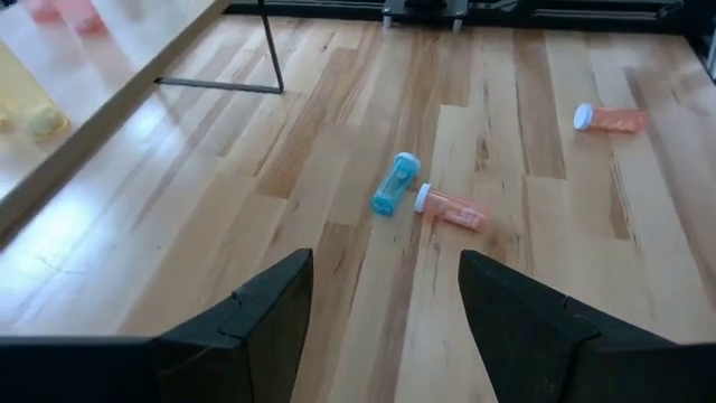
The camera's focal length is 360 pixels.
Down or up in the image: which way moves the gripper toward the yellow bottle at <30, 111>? up
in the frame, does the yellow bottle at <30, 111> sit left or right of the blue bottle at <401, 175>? left
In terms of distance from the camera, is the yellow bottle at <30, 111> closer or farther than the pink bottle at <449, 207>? closer
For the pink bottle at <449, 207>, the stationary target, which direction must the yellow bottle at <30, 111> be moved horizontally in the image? right
